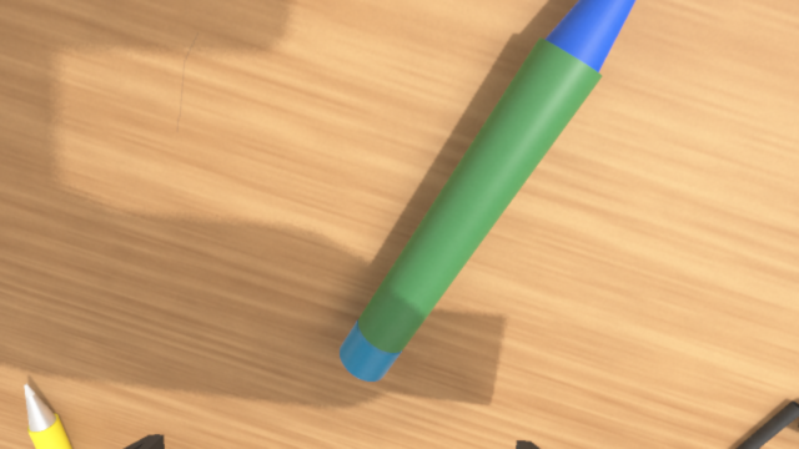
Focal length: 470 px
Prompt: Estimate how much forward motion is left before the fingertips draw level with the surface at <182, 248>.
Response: 20 mm.

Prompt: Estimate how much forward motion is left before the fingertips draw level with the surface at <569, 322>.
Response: 8 mm.

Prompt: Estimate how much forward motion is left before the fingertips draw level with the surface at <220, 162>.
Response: 11 mm.

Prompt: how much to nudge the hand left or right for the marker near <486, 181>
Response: 33 mm right.

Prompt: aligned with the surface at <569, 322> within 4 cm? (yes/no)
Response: No.

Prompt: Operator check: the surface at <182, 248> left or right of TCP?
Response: Left.

